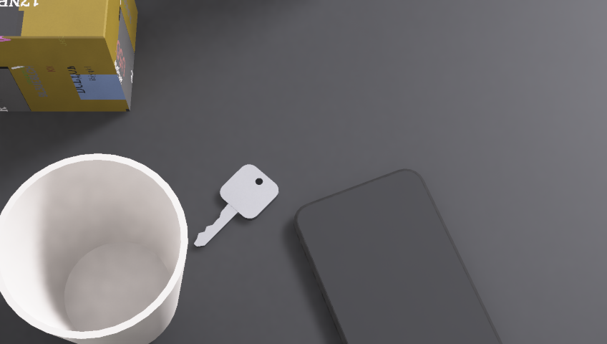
Straight-line distance, the cup at pixel <94, 251> to the key at pixel <241, 200>?
a. 79 mm
b. 50 mm
Answer: a.
Straight-line distance, point <54, 266> to point <222, 21>?
a. 92 mm
b. 171 mm
c. 50 mm
d. 27 mm
Answer: b.
Straight-line distance, point <355, 285> to point <249, 313>?
a. 90 mm
b. 33 mm
c. 55 mm
Answer: c.
Straight-line distance, point <119, 258> to point <566, 218>?
a. 230 mm
b. 479 mm
c. 2073 mm
d. 997 mm
Answer: a.
How far does the key at pixel <241, 200> lie from the point of view of this shot?
a. 356 mm
b. 541 mm
c. 821 mm
d. 1247 mm
Answer: b.
Tell me if the cup at pixel <94, 251> is nearer to the camera than 800 mm.
a. Yes
b. No
Answer: a.
How far off is point <249, 313> from whoever took this picture?
a. 243 mm
b. 520 mm
Answer: b.
What's the distance to point <54, 266> from the camera position?
a. 823 mm
b. 508 mm
c. 313 mm
d. 1334 mm
Answer: b.
